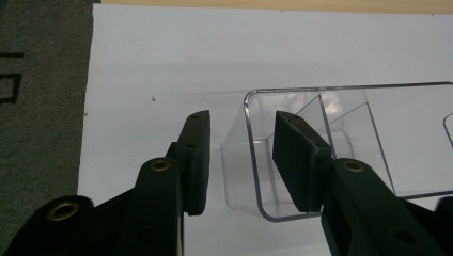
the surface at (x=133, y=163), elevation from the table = 0.0 cm
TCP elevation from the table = 10.1 cm
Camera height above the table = 20.6 cm
